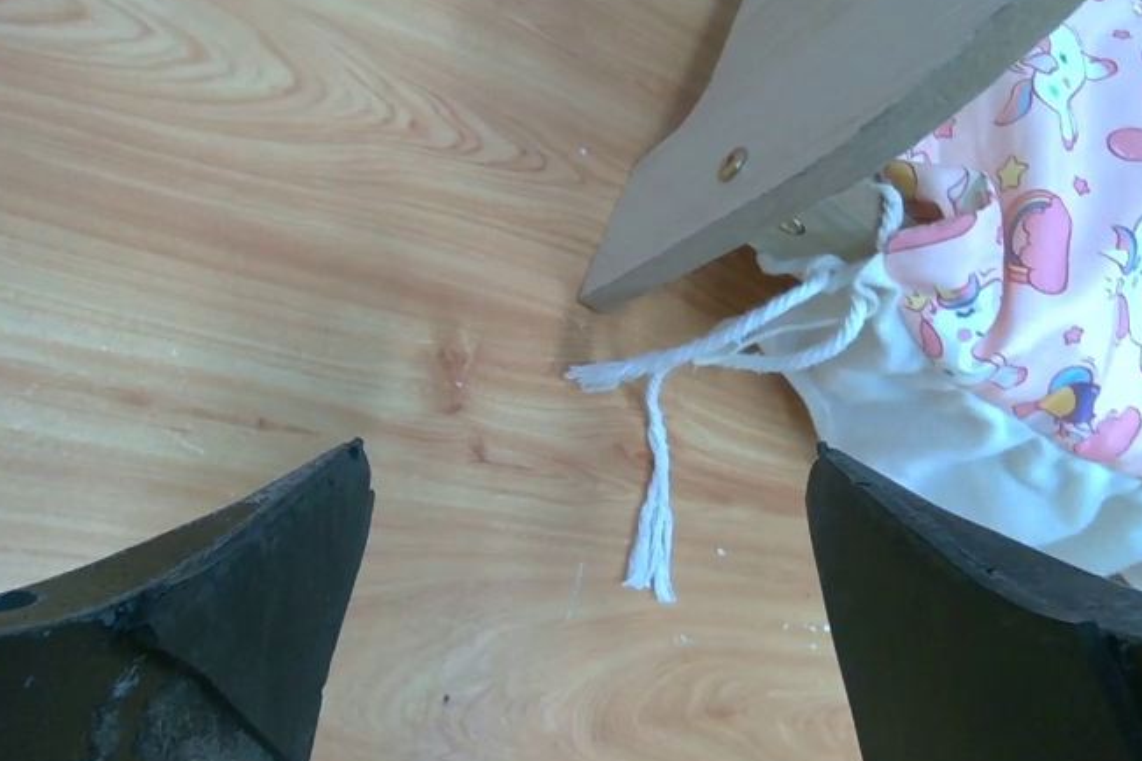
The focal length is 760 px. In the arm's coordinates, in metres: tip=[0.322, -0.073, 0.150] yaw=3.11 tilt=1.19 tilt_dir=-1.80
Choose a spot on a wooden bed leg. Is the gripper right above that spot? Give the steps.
Wooden bed leg: pixel (879, 28)
Going straight down, the gripper lands at: (416, 506)
Error right in the image ≈ 0.077 m
Error up in the image ≈ 0.120 m
Image right, in the arm's axes = (cos(yaw), sin(yaw)) = (cos(3.11), sin(3.11)) = (-1.000, 0.032)
Image up, in the arm's axes = (-sin(yaw), cos(yaw)) = (-0.032, -1.000)
Move = error right × image right + error up × image up = 0.077 × (-1.000, 0.032) + 0.120 × (-0.032, -1.000) = (-0.081, -0.118) m
New position = tip + move = (0.322, -0.073) + (-0.081, -0.118) = (0.241, -0.191) m
Length of the move = √((-0.081)² + (-0.118)²) = 0.143 m
Lined up (within 0.02 m)? 0.143 ≥ 0.02, so no
